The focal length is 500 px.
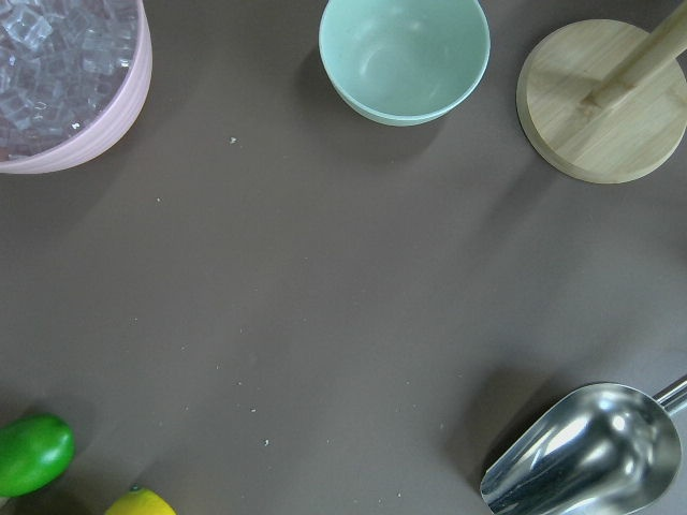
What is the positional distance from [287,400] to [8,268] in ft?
0.848

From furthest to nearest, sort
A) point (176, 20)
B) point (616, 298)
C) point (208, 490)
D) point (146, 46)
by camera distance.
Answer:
point (176, 20)
point (616, 298)
point (208, 490)
point (146, 46)

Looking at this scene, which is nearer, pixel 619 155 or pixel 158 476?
pixel 158 476

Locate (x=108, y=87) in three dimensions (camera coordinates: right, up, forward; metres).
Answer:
(-0.179, 0.128, 0.376)

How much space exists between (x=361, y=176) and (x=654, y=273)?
263 mm

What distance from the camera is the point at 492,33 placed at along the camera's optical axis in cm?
45.0

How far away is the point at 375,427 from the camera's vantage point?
15.75 inches

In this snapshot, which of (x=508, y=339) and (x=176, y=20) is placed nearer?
(x=508, y=339)

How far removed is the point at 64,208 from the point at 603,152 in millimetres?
462

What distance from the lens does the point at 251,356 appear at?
40.7 cm

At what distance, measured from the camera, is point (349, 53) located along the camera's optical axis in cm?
42.6

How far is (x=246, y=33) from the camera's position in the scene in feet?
1.465

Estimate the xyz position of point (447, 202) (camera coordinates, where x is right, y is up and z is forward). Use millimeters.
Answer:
(88, 46, 427)

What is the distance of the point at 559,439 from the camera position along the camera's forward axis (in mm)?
379

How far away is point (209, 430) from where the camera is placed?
15.67 inches

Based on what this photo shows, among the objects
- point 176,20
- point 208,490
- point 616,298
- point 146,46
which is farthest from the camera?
point 176,20

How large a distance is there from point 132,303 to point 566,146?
38.9cm

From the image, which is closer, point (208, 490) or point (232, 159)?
point (208, 490)

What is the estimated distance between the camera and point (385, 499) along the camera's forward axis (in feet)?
1.288

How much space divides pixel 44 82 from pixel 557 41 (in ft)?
1.414

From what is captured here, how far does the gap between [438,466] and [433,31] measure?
361mm

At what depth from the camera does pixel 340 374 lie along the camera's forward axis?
0.406 m

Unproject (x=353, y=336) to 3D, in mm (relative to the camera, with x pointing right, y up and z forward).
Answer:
(7, -67, 410)
